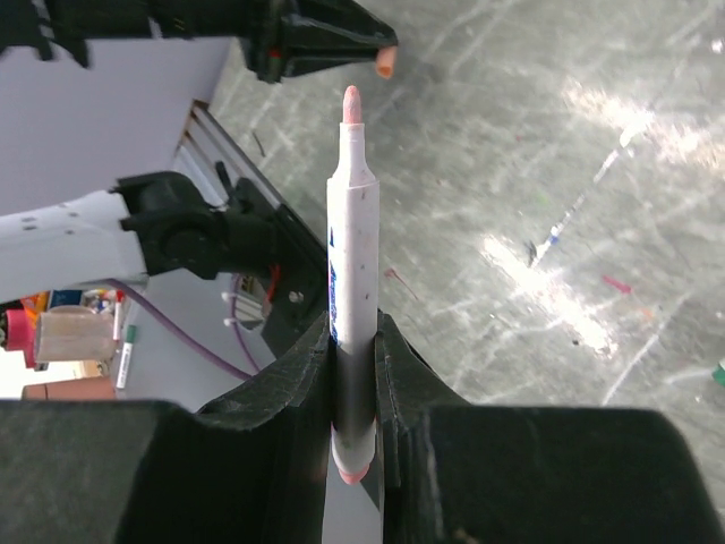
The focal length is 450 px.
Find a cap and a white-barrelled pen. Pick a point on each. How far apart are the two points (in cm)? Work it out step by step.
Cap: pixel (386, 65), depth ≈ 32.0 cm
White-barrelled pen: pixel (349, 244), depth ≈ 10.5 cm
Offset in the image plane ≈ 14.3 cm
Depth offset = 32.0 - 10.5 = 21.5 cm
Distance = √(offset in the image plane² + depth offset²) = √(14.3² + 21.5²) = 25.8 cm
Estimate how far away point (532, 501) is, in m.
0.03
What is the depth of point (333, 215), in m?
0.10
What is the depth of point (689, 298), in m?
0.23
